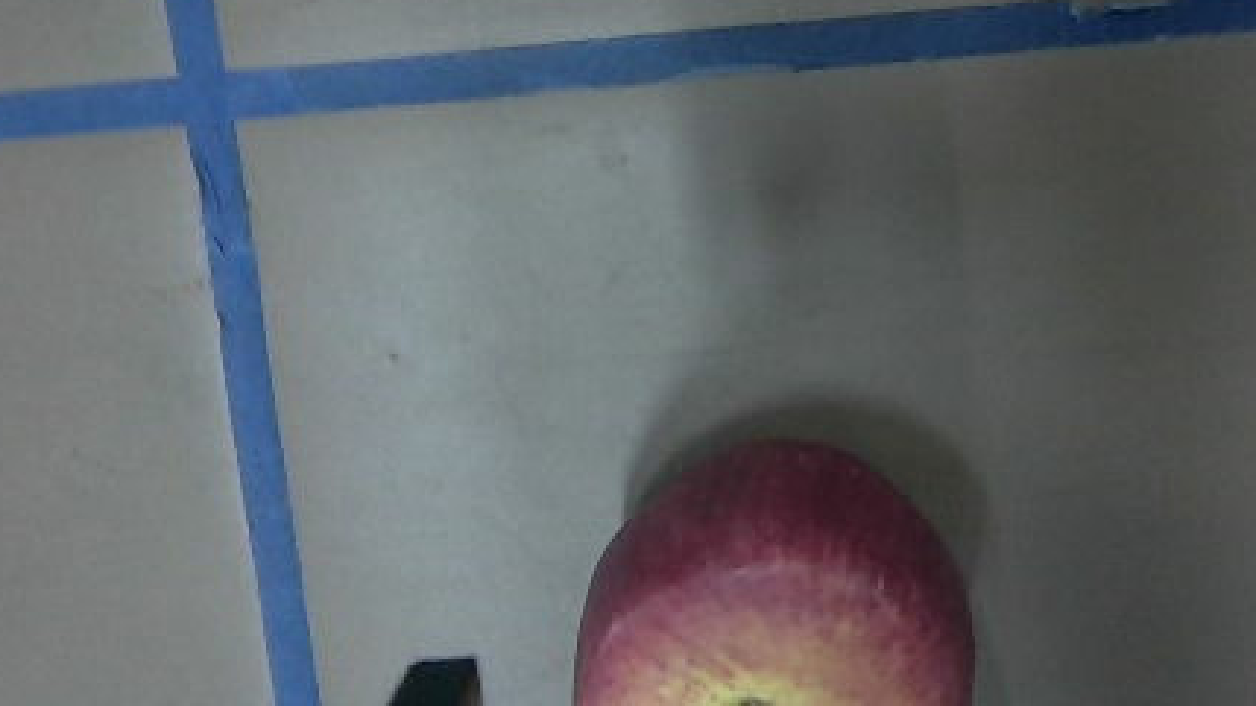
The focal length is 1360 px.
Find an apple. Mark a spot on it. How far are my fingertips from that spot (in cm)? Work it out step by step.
Where the fingertips would meet: at (889, 683), depth ≈ 16.0 cm
Apple: at (771, 660), depth ≈ 22.6 cm
Forward = object depth − fingertip depth = 22.6 − 16.0 = 6.6 cm
Right of the fingertips ≈ -1.4 cm
Down from the fingertips ≈ 2.0 cm
Distance = √(forward² + right² + down²) = √(6.6² + (-1.4)² + 2.0²) = 7.0 cm
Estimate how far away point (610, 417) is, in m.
0.285
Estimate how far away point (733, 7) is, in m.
0.271
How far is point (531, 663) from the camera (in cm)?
29.4
